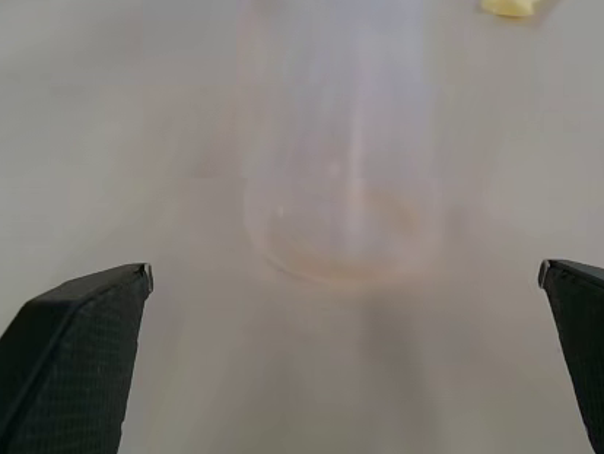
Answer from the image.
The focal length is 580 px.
Please report the distance between the lens and the point at (374, 289). [centimeters]
23.1 cm
Which of the point at (377, 377) or the point at (603, 397) is the shorter distance from the camera?
the point at (603, 397)
If I'm looking through this camera, how far away is the point at (45, 378)? [centimeters]
6.3 cm
I need the actual distance from the point at (377, 377) to the point at (374, 289), not the on-screen one. [centimeters]
4.6 cm
Does the camera see the point at (63, 409) from a shorter distance than the point at (390, 321)? Write 1 for yes and 0 for no.
1
what is distance of the point at (118, 418) to the camera
[centimeters]
8.5 cm
